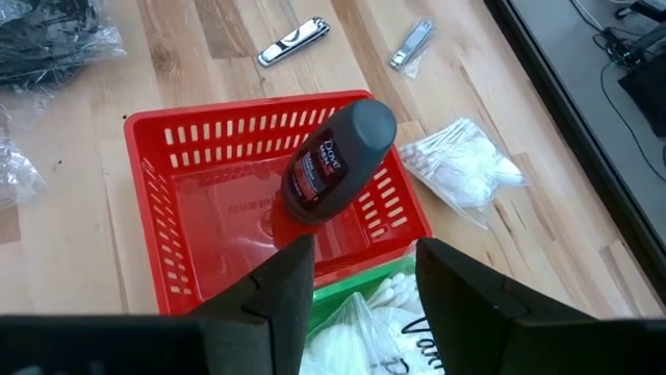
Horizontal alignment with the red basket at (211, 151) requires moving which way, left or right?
I'm going with left.
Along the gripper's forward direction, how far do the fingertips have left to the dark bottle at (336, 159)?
6.7 centimeters from the fingertips.
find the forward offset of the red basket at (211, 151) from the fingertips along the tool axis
12.0 centimeters along the approach axis.
